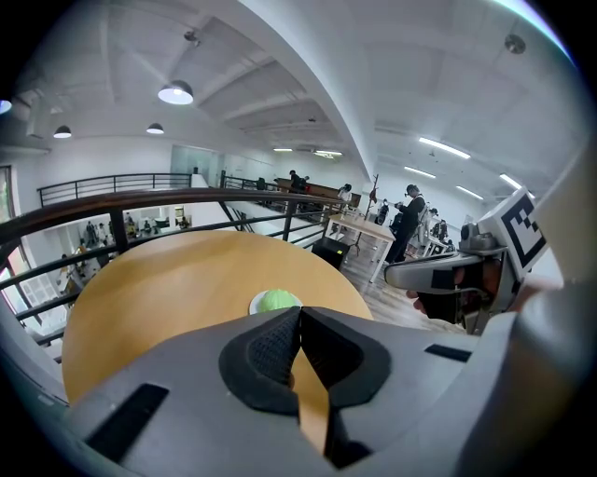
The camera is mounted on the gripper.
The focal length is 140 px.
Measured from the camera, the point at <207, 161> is 5.30 meters away.
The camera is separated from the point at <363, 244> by 3.84 meters.
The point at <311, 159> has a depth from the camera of 6.88 meters.
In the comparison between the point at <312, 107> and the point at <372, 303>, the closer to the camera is the point at <372, 303>.
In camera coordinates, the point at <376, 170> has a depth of 5.90 meters.
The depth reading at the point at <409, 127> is 2.76 meters.
